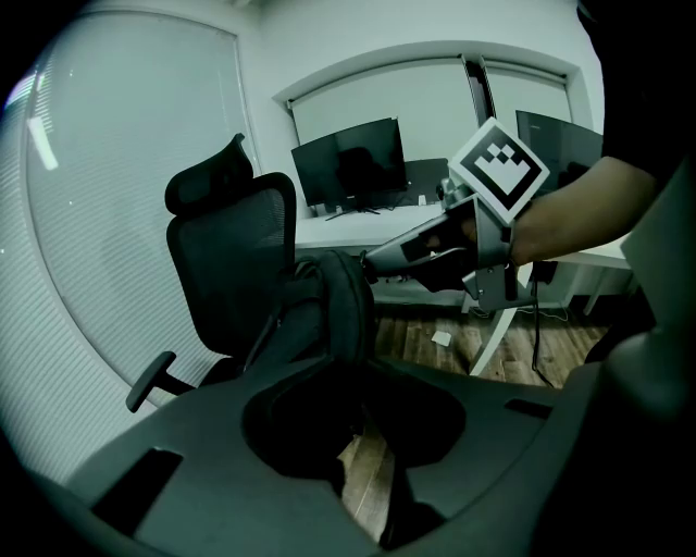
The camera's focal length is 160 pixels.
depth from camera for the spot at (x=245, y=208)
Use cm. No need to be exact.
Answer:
40
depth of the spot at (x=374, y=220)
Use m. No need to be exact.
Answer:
0.73
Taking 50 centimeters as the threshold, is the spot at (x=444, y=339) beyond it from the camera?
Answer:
yep
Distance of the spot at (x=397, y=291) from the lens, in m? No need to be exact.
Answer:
1.49
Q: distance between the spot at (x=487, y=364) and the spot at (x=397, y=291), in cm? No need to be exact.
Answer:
93
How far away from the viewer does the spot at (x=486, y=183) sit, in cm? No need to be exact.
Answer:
9
